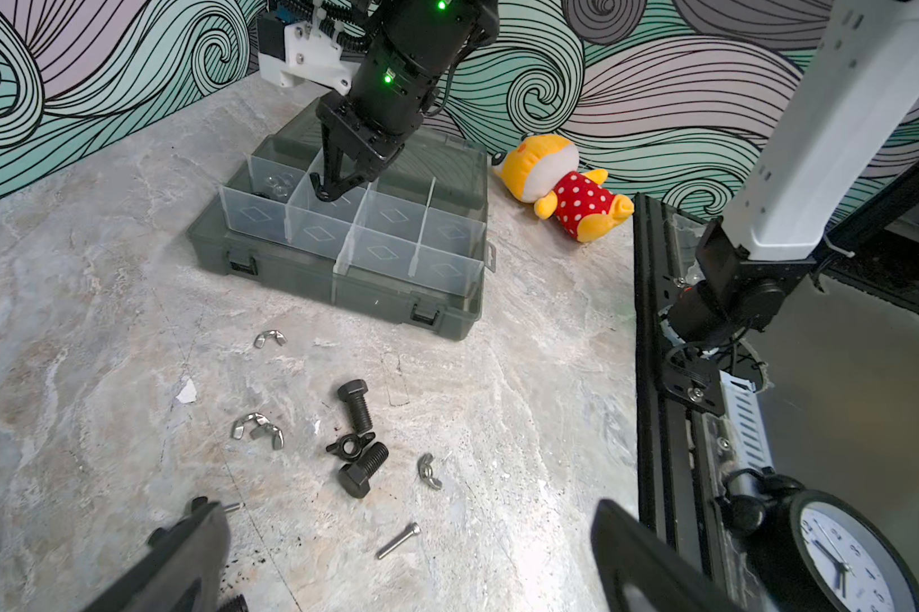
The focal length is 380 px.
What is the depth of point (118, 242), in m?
0.403
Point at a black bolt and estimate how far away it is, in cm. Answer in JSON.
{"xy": [356, 472], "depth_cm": 28.8}
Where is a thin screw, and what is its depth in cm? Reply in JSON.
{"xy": [412, 530], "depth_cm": 28.9}
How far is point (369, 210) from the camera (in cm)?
45.4
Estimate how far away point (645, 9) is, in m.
0.535
